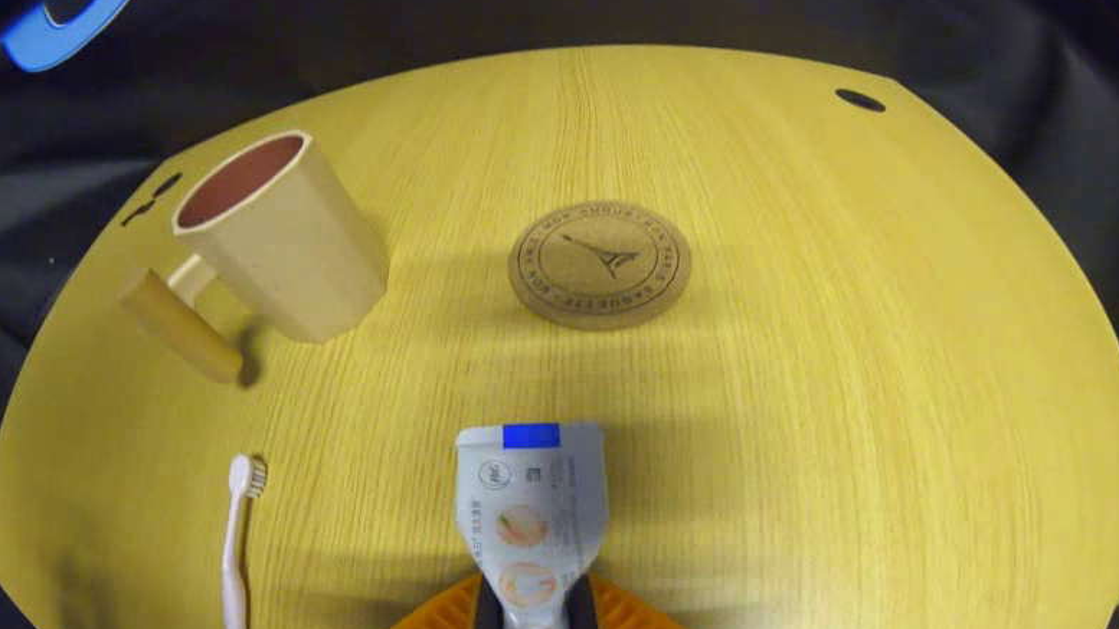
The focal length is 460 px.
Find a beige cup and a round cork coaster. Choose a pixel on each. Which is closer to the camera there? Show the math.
Beige cup: at (270, 222), depth: about 15.7 cm
Round cork coaster: at (602, 261), depth: about 20.8 cm
Comparison: 15.7 < 20.8
Closer: beige cup
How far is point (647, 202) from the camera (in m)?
0.225
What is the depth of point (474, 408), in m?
0.183
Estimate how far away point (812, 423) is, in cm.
15.2
